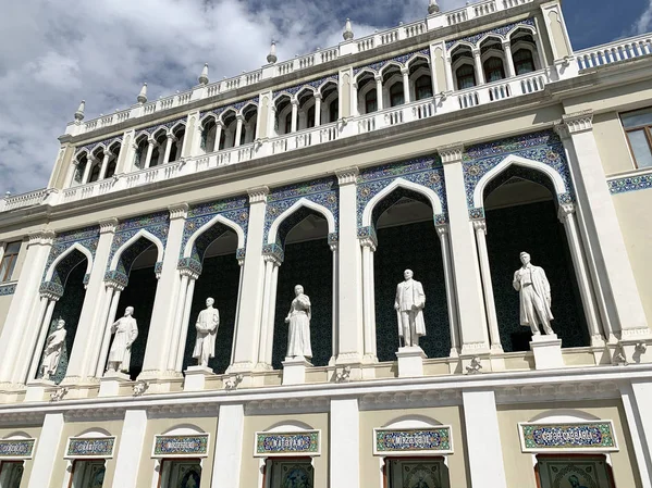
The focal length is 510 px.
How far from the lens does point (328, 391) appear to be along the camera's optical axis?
10305 mm

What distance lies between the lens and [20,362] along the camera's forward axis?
14376 millimetres

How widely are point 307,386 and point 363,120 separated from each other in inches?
275

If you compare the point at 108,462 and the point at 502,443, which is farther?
the point at 108,462

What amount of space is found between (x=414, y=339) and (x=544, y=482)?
133 inches

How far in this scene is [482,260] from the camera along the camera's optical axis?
10606 millimetres

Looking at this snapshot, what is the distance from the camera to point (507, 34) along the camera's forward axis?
12995 mm

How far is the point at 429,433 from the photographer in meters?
9.43

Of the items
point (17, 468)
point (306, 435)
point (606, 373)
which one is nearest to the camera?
point (606, 373)

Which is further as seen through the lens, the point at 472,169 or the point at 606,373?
the point at 472,169

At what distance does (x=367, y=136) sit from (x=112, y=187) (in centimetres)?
849

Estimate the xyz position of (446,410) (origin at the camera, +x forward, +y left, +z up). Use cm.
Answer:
(951, -227, -313)

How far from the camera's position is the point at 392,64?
14.1 meters

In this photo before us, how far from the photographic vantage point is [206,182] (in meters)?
14.4

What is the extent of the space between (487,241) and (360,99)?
543cm

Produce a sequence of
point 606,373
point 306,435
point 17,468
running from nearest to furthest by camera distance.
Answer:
point 606,373 < point 306,435 < point 17,468

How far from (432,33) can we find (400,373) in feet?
30.3

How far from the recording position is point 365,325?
36.2ft

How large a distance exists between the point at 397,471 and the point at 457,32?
1099 centimetres

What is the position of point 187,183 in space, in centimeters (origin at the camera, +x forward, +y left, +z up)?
(1461, 399, 176)

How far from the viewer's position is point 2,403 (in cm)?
1364

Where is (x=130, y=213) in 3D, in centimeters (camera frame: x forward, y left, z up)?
(1510, 585, 91)

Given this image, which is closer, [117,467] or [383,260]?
[117,467]
